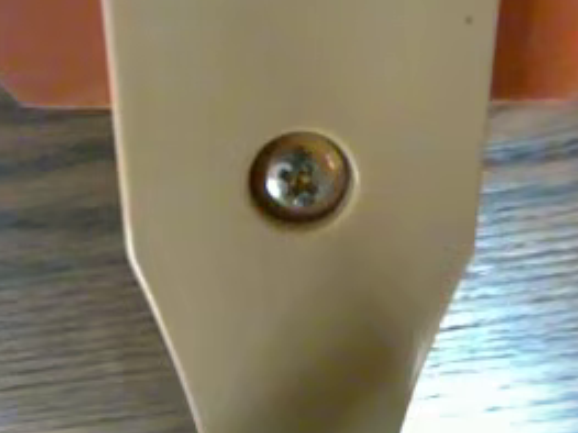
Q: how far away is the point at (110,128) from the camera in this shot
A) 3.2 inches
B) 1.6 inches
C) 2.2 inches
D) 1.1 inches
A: A
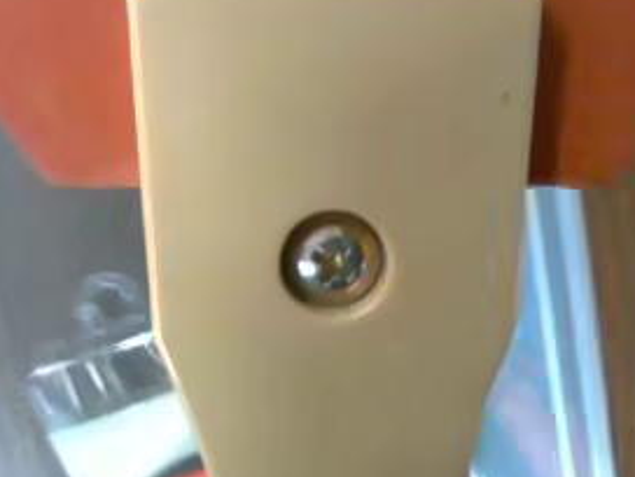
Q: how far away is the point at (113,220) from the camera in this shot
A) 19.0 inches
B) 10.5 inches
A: B
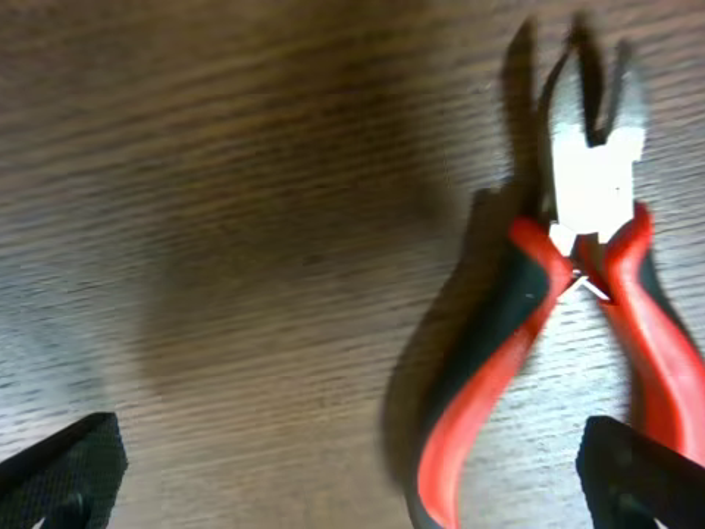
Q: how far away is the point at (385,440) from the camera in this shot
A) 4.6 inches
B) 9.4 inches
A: A
